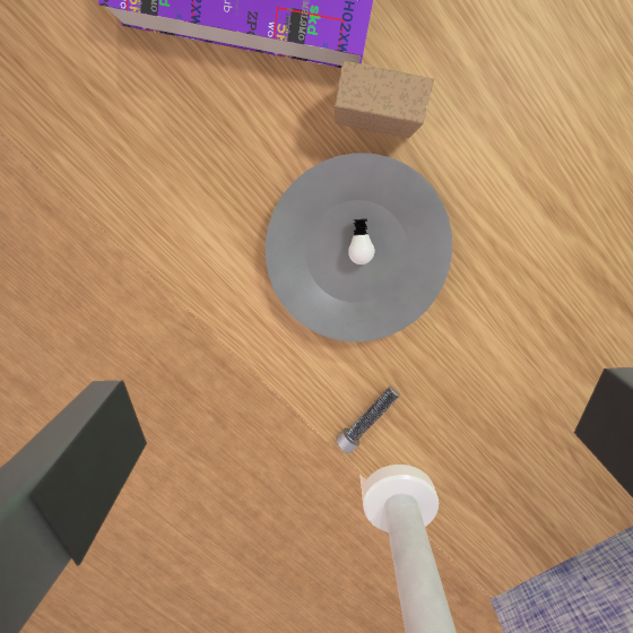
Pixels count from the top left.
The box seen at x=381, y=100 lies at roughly 0.246 metres from the camera.
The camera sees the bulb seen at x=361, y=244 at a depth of 0.301 metres.
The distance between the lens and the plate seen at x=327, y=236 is 0.322 metres.
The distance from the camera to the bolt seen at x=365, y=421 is 0.365 metres.
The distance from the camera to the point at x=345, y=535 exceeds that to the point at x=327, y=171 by 1.271 metres.
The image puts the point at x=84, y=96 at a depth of 0.300 metres.
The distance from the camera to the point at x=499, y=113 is 0.288 metres.
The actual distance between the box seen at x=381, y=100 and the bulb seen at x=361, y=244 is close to 0.111 metres.
